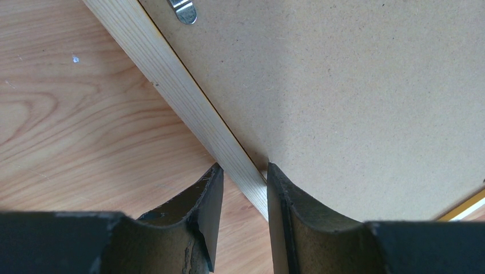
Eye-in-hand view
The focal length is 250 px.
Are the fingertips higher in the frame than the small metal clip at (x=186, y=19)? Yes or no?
no
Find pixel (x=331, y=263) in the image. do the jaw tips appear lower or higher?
higher
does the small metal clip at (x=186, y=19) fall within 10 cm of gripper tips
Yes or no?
yes
